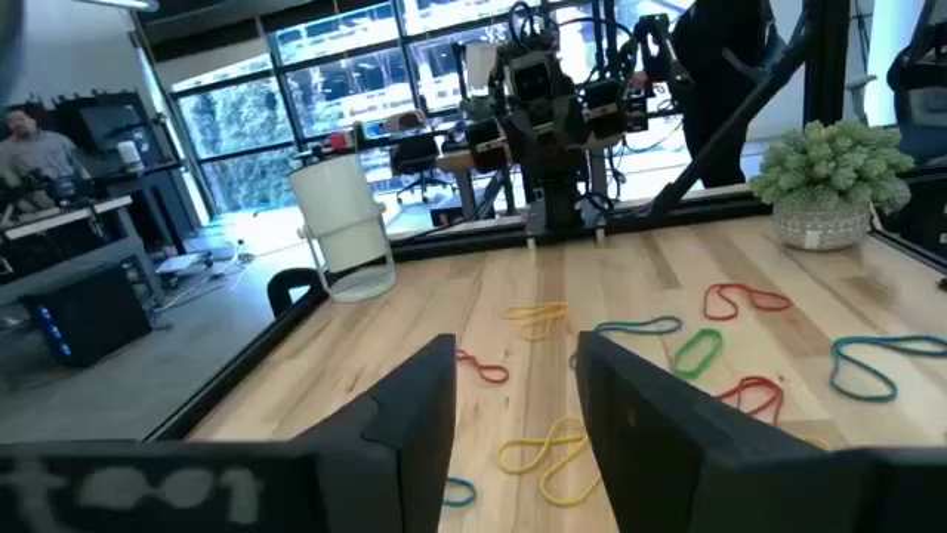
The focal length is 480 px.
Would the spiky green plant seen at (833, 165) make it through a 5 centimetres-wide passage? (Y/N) N
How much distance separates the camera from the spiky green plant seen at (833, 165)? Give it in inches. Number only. 19.8
